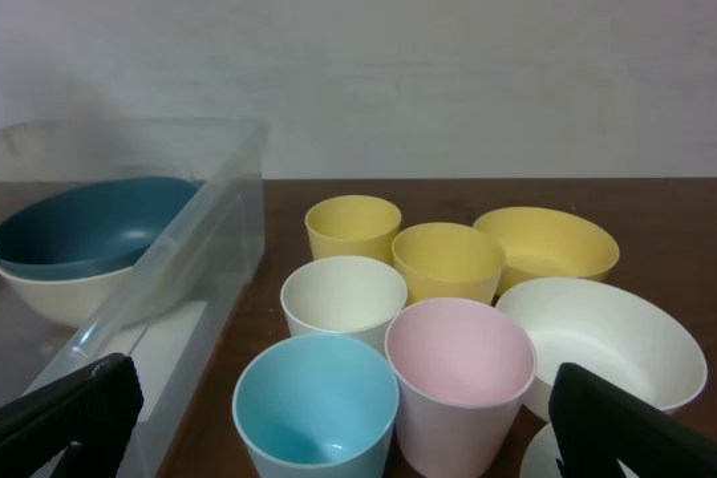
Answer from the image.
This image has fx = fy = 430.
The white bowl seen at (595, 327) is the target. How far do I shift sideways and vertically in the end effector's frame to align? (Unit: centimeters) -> right 19; down 12
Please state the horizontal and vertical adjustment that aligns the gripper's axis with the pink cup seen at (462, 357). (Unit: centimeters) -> right 7; down 10
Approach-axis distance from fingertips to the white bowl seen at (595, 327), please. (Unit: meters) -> 0.19
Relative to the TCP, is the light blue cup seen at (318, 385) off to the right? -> No.
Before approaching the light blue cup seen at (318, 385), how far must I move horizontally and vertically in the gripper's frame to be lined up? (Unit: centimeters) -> left 1; down 11
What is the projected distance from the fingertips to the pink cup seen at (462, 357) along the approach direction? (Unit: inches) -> 5
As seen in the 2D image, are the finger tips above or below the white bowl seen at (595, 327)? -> Below.
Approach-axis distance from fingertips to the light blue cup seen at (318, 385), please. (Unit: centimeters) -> 12
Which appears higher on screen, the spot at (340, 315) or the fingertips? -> The spot at (340, 315).
